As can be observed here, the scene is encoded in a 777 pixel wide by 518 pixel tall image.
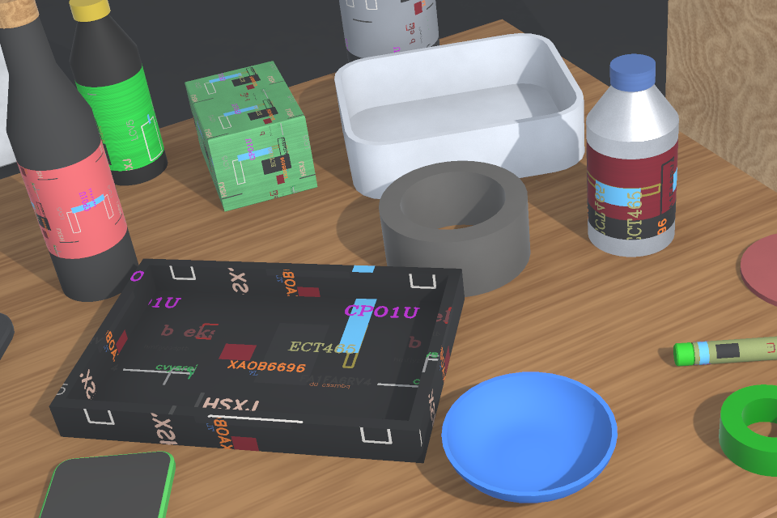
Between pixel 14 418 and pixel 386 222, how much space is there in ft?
0.930

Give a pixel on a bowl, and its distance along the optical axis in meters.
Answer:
(529,436), 0.677 meters

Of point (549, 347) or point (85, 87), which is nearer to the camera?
point (549, 347)

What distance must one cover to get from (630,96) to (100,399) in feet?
1.333

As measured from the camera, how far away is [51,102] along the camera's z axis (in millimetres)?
764

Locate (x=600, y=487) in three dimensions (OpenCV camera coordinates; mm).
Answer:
(120, 130, 644)

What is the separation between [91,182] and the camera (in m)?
0.799

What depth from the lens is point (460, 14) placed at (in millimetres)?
2735

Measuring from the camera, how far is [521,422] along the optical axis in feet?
2.252

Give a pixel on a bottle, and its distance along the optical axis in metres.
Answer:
(116, 94), 0.932 metres

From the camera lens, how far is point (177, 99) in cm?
253.5

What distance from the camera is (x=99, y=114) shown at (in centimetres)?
94.3

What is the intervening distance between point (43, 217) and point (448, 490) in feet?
1.181

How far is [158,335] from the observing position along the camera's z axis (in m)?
0.800

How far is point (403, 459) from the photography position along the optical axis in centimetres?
67.6

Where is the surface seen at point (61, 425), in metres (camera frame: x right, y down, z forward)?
(-0.208, 0.106, 0.724)

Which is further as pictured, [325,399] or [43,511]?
[325,399]

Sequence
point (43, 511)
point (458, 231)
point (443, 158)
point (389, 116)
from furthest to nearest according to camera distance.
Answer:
point (389, 116) → point (443, 158) → point (458, 231) → point (43, 511)

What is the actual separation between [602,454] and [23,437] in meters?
0.369
